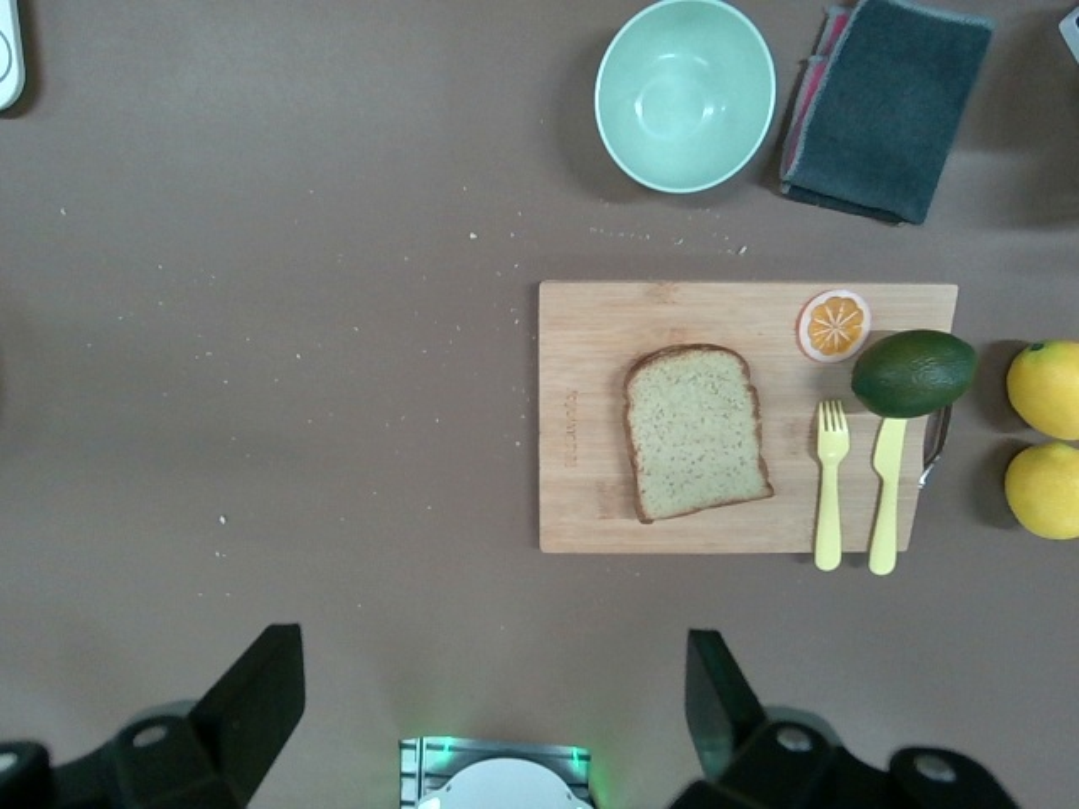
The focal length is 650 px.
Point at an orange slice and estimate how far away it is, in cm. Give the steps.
Pixel: (833, 321)
Edge pixels: (798, 326), (869, 326)
Apparent size = 869 - 798 = 71 px
Actual size ~ 5.6 cm
Depth = focal length * actual size / apparent size = 650 * 5.6 / 71 = 51.3 cm
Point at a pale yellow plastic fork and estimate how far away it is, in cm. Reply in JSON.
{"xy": [833, 437], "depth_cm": 53.3}
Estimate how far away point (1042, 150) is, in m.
0.488
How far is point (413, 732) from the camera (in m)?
0.662
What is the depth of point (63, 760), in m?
0.680
